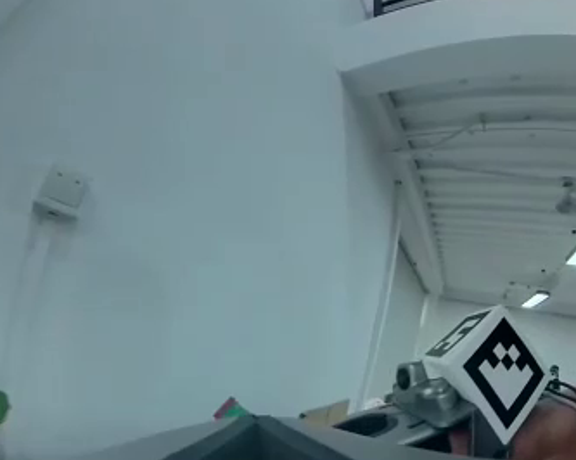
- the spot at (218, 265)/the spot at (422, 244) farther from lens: the spot at (422, 244)
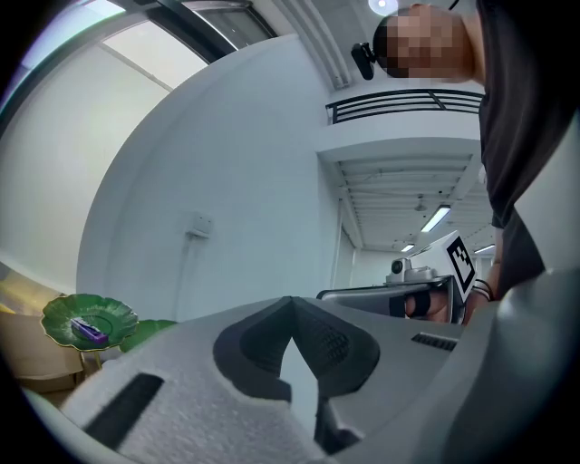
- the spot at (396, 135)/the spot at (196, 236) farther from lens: the spot at (396, 135)
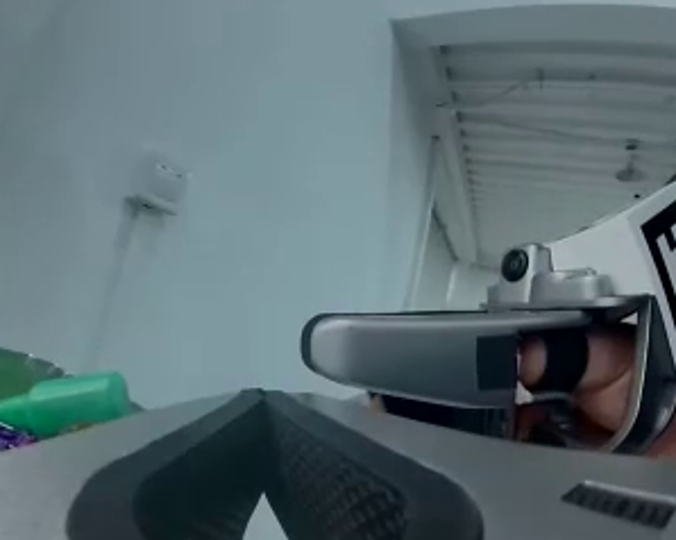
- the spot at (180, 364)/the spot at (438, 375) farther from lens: the spot at (180, 364)
